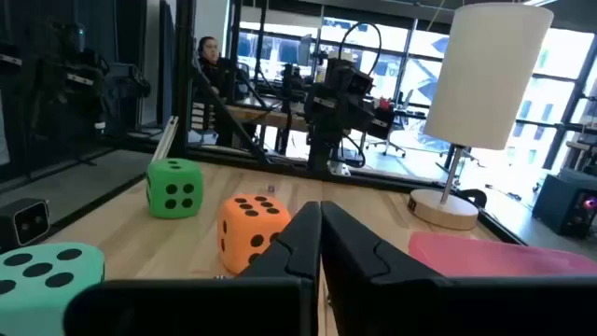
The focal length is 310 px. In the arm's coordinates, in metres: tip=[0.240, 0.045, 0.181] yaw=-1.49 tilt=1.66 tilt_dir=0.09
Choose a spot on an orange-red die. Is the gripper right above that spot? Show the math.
Orange-red die: at (254, 218)
Going straight down, the gripper lands: below the image
Error right in the image ≈ -0.050 m
Error up in the image ≈ 0.233 m
Image right, in the arm's axes = (cos(yaw), sin(yaw)) = (cos(-1.49), sin(-1.49)) = (0.081, -0.997)
Image up, in the arm's axes = (-sin(yaw), cos(yaw)) = (0.997, 0.081)
Move = error right × image right + error up × image up = -0.050 × (0.081, -0.997) + 0.233 × (0.997, 0.081) = (0.228, 0.069) m
Goal = tip + move = (0.240, 0.045) + (0.228, 0.069) = (0.468, 0.114) m
Length of the move = √(0.228² + 0.069²) = 0.238 m
Lined up (within 0.02 m)? 0.238 ≥ 0.02, so no
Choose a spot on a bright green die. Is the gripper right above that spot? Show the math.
Bright green die: at (174, 178)
Going straight down, the gripper lands: below the image
Error right in the image ≈ -0.190 m
Error up in the image ≈ 0.350 m
Image right, in the arm's axes = (cos(yaw), sin(yaw)) = (cos(-1.49), sin(-1.49)) = (0.081, -0.997)
Image up, in the arm's axes = (-sin(yaw), cos(yaw)) = (0.997, 0.081)
Move = error right × image right + error up × image up = -0.190 × (0.081, -0.997) + 0.350 × (0.997, 0.081) = (0.334, 0.218) m
Goal = tip + move = (0.240, 0.045) + (0.334, 0.218) = (0.574, 0.263) m
Length of the move = √(0.334² + 0.218²) = 0.399 m
Lined up (within 0.02 m)? 0.399 ≥ 0.02, so no
